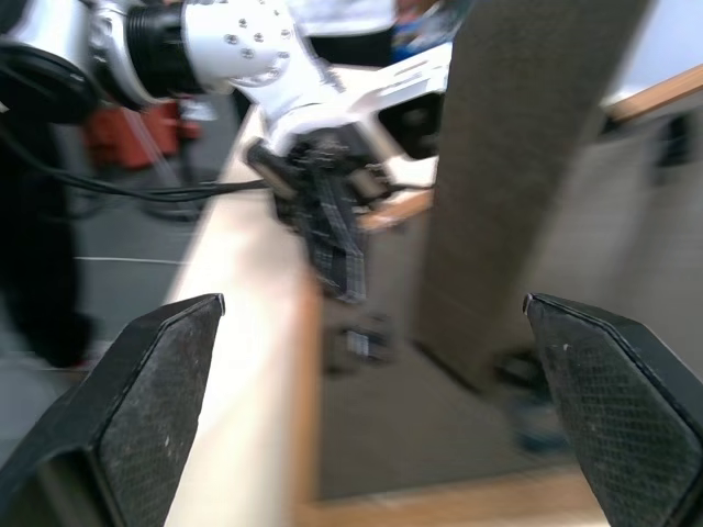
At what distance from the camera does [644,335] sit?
69mm

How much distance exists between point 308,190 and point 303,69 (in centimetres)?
9.6

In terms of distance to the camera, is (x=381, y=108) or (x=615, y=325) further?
(x=381, y=108)

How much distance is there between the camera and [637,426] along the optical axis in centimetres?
6.4

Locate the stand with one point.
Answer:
(517,165)

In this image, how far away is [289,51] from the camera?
0.258 meters

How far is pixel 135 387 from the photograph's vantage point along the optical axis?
0.061m

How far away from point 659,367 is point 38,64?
33.1 centimetres

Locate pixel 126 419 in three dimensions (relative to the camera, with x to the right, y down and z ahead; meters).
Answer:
(-0.030, 0.021, 0.059)

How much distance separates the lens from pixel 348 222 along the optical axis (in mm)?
190

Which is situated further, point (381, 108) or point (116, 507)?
point (381, 108)

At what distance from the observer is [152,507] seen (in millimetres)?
66

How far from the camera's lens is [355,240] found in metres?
0.177

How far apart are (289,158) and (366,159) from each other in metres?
0.041

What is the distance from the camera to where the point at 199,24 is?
0.249m

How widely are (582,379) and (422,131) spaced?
17.0cm

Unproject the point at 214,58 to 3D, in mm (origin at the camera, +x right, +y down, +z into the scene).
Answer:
(-78, -122, 257)
